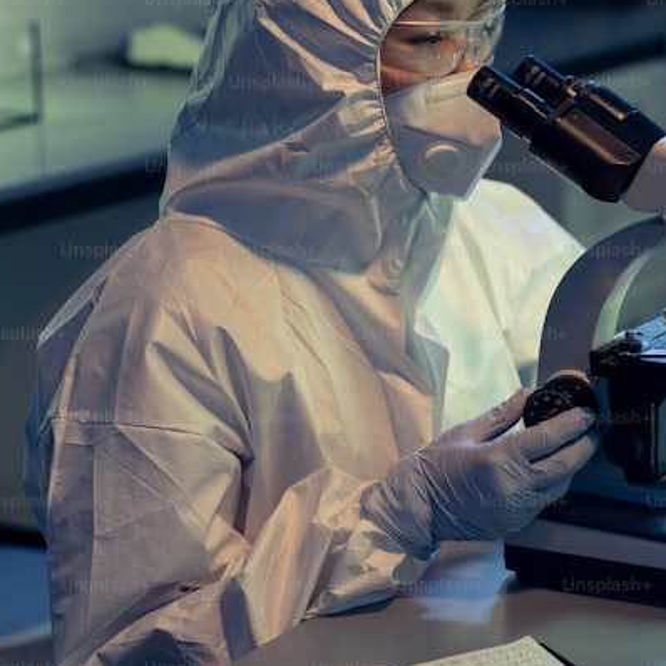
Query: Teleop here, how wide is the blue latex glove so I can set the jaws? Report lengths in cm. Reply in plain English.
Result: A gripper closing on the blue latex glove needs an opening of about 8 cm.
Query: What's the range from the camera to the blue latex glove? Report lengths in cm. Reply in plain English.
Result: The depth of the blue latex glove is 186 cm.
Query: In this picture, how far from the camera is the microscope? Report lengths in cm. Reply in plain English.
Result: Relative to the camera, the microscope sits at a depth of 185 cm.
